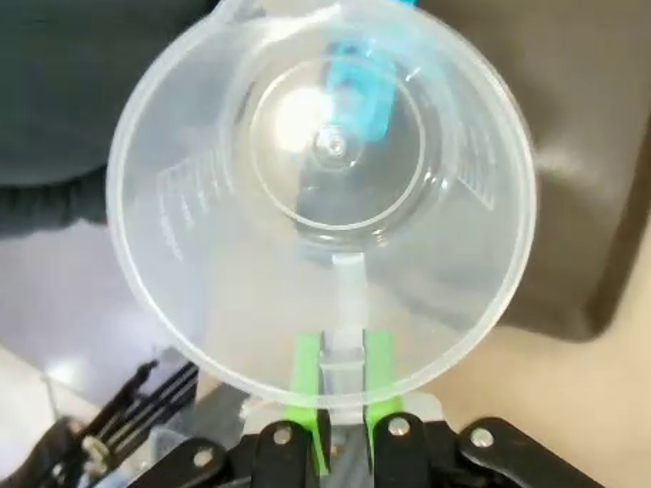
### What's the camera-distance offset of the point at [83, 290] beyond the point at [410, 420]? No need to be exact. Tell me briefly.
Something like 173 centimeters.

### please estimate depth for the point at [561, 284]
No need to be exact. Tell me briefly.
Around 41 centimeters.

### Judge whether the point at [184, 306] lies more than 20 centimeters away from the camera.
no

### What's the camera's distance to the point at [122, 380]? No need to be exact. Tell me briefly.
Estimated at 189 centimeters.

